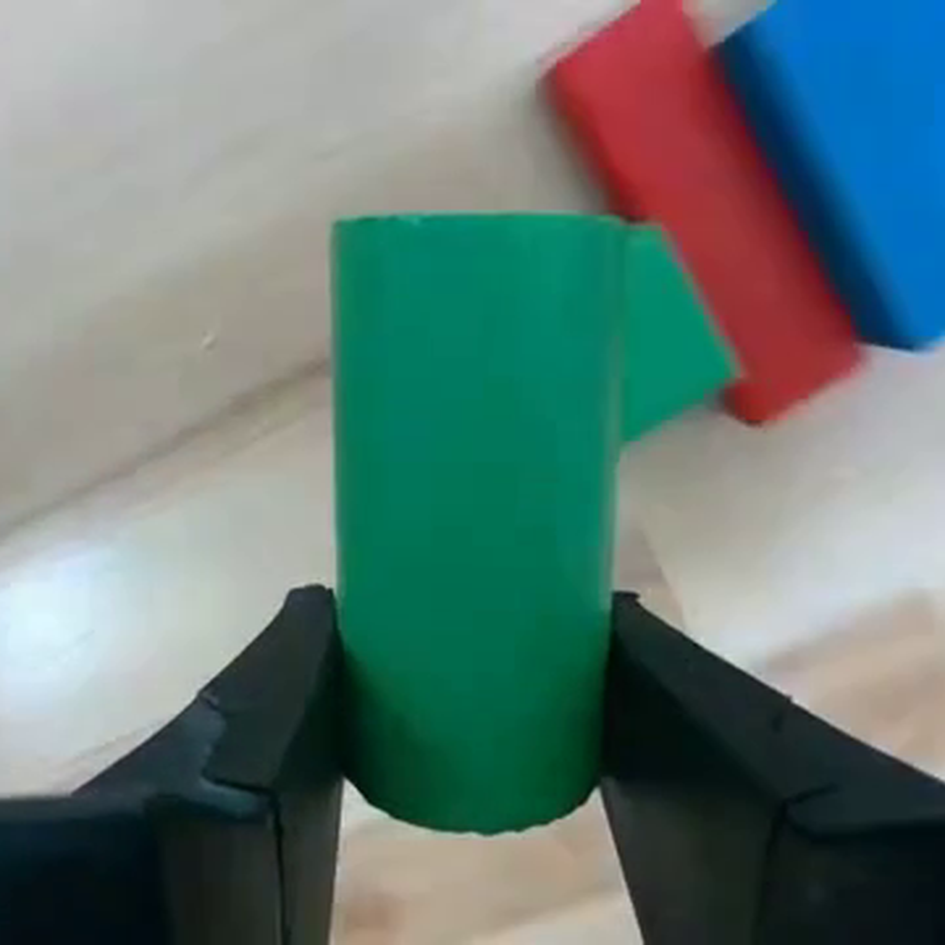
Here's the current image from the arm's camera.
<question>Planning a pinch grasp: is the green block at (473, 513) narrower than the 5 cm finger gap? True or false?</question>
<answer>true</answer>
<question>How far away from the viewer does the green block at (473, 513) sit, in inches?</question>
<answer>3.1 in</answer>
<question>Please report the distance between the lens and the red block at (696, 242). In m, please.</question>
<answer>0.147 m</answer>
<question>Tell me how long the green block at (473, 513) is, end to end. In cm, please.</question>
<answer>5.9 cm</answer>
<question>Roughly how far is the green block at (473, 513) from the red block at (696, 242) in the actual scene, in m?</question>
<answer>0.094 m</answer>
